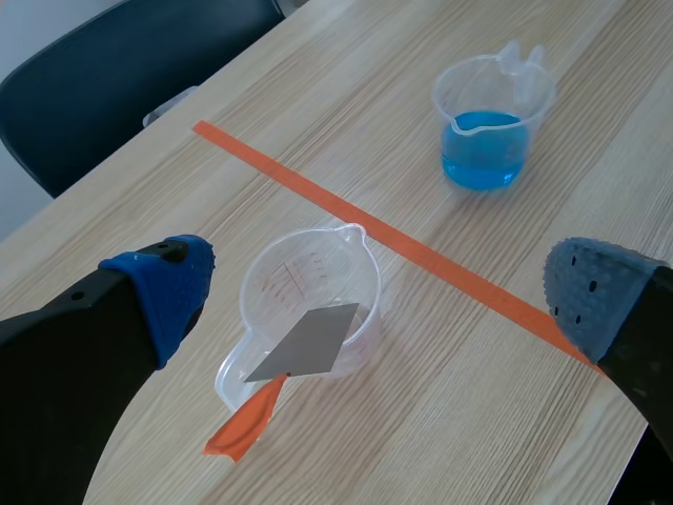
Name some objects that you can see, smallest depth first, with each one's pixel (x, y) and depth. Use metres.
gray metal plate: [313, 344]; 0.242 m
clear plastic measuring cup: [299, 273]; 0.310 m
orange tape strip: [521, 312]; 0.318 m
clear plastic measuring cup: [491, 108]; 0.391 m
dark blue chair: [80, 99]; 0.556 m

